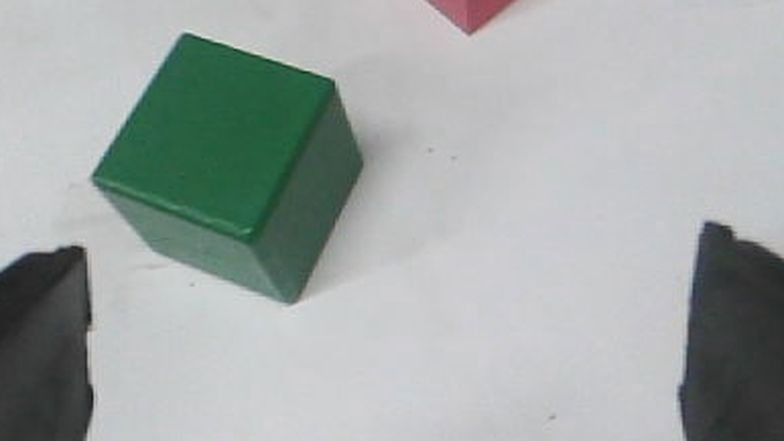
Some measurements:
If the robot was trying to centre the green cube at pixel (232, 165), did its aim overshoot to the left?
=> no
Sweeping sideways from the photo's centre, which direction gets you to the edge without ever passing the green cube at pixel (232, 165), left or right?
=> right
